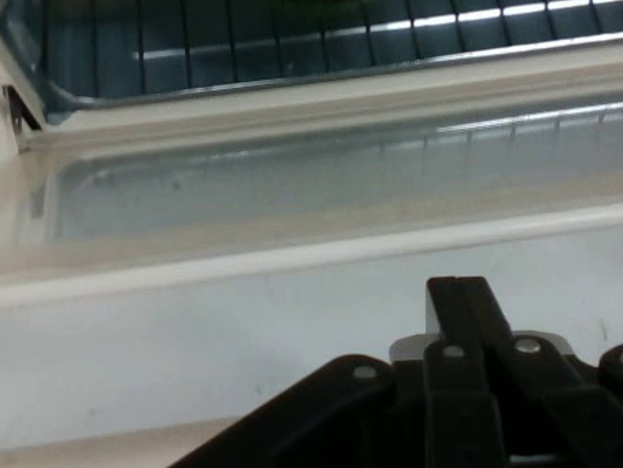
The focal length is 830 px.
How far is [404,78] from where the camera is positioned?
15.80 inches

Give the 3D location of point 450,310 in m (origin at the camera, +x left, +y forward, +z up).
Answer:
(-0.028, 0.169, -0.016)

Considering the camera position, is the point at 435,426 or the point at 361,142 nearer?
the point at 435,426

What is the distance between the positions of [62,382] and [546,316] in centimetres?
21.7

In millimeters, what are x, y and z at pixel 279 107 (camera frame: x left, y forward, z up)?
(16, 399, 61)

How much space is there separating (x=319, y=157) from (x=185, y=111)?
0.069 meters

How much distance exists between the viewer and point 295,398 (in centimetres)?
13.3

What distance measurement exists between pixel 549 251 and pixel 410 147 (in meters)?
0.084

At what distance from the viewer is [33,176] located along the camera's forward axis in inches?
15.52

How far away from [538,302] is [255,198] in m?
0.142

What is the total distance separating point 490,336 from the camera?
6.07 inches

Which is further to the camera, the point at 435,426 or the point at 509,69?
the point at 509,69

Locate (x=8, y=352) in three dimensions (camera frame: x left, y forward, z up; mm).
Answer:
(135, 375, -53)

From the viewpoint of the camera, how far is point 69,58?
1.378ft

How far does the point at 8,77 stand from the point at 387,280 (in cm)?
18.9

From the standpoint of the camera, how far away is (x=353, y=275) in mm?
388

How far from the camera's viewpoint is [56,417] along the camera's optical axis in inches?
14.24

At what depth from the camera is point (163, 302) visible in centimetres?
38.6

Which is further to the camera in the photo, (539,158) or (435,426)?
(539,158)

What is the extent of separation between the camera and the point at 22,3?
393mm

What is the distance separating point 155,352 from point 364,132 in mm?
149
